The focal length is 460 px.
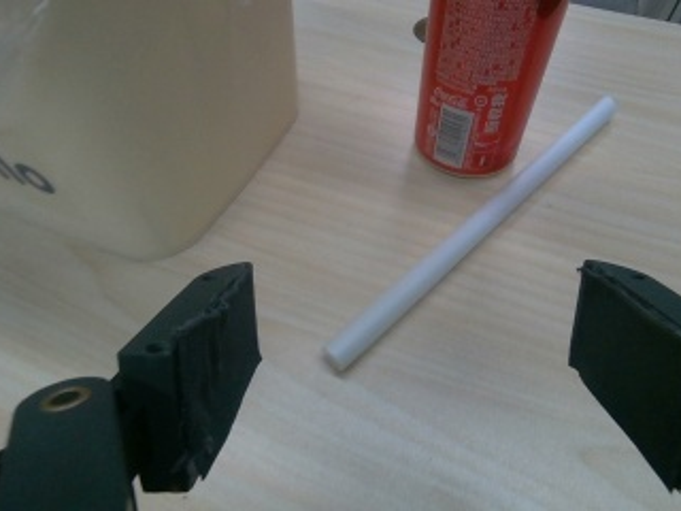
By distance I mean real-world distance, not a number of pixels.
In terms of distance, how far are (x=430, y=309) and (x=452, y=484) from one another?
0.068 meters

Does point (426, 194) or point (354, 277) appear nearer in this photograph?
point (354, 277)

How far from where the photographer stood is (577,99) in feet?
0.918

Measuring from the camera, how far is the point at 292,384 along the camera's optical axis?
18.0cm

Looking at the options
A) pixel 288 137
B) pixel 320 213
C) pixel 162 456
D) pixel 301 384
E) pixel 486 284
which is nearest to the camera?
pixel 162 456

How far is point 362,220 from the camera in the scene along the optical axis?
22.6 cm

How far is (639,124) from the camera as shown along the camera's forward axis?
0.868ft

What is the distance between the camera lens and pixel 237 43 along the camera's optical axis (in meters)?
0.190

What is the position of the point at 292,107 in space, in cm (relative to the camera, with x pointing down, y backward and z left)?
(-8.3, -26.2, 2.6)

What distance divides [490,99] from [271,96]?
10.7cm

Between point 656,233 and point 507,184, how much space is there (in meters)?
0.076

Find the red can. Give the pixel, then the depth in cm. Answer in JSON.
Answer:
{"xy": [486, 79], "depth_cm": 19.0}

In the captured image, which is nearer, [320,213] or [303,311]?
[303,311]

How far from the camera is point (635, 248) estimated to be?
211 mm

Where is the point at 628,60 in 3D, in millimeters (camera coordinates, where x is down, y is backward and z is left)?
(-135, -306, -200)

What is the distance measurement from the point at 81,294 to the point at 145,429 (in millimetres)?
162

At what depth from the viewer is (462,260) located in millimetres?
210

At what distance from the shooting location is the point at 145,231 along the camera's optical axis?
0.654ft
